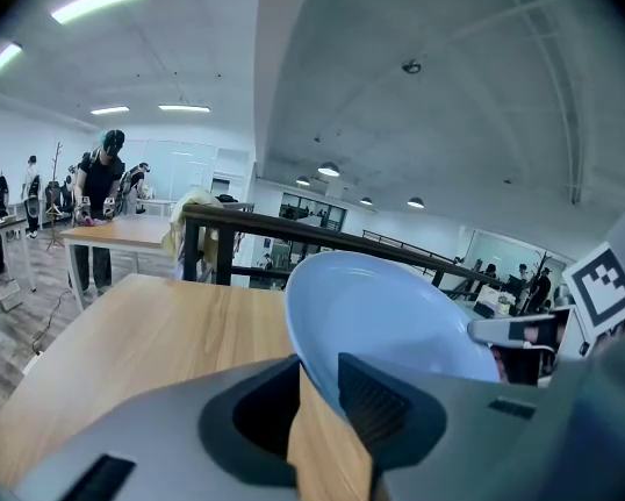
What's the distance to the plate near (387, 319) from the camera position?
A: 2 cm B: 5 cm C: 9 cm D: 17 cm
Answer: D
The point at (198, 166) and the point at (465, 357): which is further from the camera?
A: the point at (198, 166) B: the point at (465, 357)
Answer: A
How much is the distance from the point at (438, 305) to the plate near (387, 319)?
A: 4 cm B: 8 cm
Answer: B
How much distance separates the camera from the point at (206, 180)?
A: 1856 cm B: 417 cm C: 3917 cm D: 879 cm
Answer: B
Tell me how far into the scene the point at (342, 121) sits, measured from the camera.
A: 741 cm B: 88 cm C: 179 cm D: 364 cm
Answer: D
